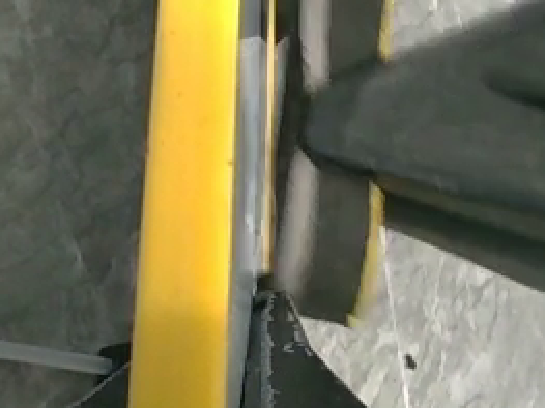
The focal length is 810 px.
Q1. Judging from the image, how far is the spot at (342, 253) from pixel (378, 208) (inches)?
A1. ~0.4 inches.

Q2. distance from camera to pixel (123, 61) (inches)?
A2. ~10.6 inches.

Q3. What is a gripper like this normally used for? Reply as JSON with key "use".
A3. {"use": "grasping and holding objects"}

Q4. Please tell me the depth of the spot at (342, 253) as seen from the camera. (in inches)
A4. ~5.7 inches.

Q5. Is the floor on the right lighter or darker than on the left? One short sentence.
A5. The floor on the right is lighter.

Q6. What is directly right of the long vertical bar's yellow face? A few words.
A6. a narrow grey strip

